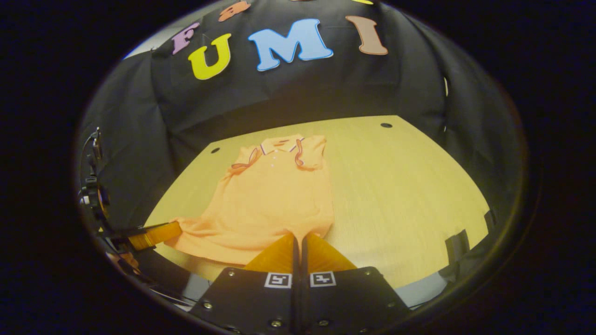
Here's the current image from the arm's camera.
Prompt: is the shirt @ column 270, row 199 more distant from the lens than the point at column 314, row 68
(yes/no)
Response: no

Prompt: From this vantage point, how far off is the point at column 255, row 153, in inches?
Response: 20.1 inches

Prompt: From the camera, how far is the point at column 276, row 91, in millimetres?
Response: 589 millimetres

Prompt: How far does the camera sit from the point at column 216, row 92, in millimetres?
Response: 586 millimetres

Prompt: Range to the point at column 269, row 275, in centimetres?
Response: 6.7 centimetres

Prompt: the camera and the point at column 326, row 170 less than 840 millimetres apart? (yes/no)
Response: yes

